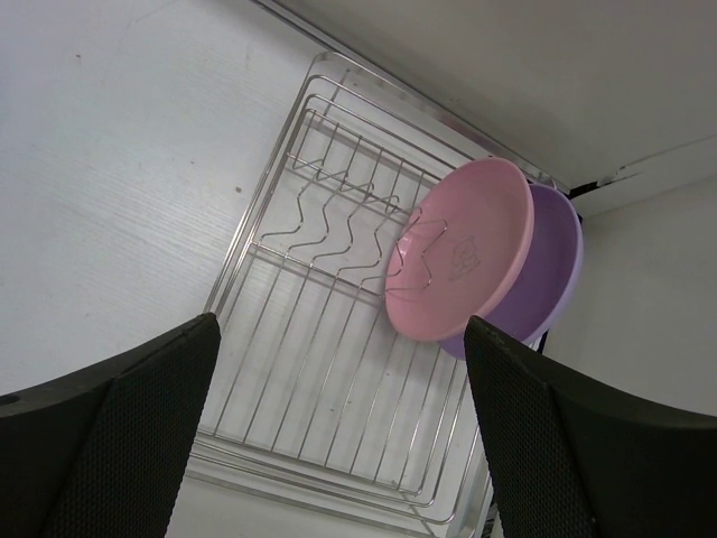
Question: is the point at [24, 248] behind the point at [404, 463] depth-wise
(yes/no)
Answer: no

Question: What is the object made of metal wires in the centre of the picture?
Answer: A dish rack

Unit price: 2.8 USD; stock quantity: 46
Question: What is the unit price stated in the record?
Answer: 2.8 USD

Question: What's the camera depth reading for the point at [134, 495]? Use millimetres. Just the number.
Answer: 95

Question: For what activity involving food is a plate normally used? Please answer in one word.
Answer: Eating

Question: The dish rack at pixel [280, 252] to the point at [624, 324], how far? Use millimetres. Just the number.
Answer: 437

Question: Is the dish rack at pixel [280, 252] out past 800 mm from the camera? (yes/no)
Answer: no

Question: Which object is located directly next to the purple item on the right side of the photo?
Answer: The pink plate

